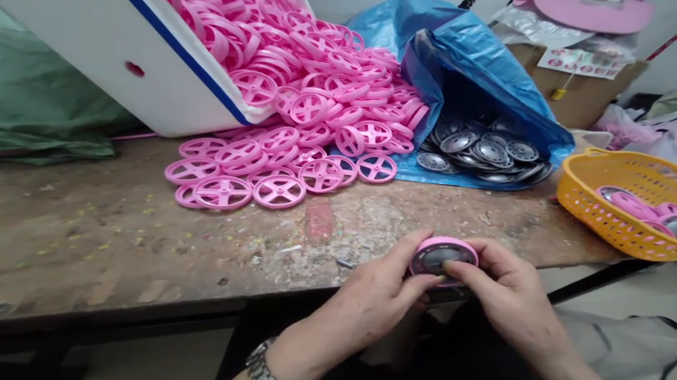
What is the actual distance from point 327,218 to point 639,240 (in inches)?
14.89

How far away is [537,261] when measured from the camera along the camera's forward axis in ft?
0.987

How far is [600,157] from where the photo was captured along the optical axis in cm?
36.5

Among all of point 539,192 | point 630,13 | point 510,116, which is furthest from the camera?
point 630,13

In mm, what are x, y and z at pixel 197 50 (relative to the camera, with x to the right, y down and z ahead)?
(-162, -218, 346)

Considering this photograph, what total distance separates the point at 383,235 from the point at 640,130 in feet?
4.363

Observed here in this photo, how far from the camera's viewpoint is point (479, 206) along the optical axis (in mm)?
378

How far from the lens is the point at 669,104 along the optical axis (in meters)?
1.107

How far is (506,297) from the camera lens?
7.72 inches

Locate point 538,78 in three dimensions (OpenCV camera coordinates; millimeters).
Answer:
(696, -519, 813)

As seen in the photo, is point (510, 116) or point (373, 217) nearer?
point (373, 217)

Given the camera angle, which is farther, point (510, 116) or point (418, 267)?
point (510, 116)

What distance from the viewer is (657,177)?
1.177ft

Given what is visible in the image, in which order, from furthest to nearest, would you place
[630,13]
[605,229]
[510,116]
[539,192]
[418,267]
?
[630,13]
[510,116]
[539,192]
[605,229]
[418,267]

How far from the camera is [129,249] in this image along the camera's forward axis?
336 mm

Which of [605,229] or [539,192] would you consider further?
[539,192]

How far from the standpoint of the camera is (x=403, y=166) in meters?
0.439

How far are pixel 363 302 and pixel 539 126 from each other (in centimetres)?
44.0

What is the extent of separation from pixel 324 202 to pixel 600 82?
1.176m

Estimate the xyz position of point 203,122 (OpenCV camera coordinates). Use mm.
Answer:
(-194, -133, 439)

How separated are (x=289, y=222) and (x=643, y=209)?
0.507 m

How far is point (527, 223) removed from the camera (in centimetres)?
34.9

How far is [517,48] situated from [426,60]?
0.791 m
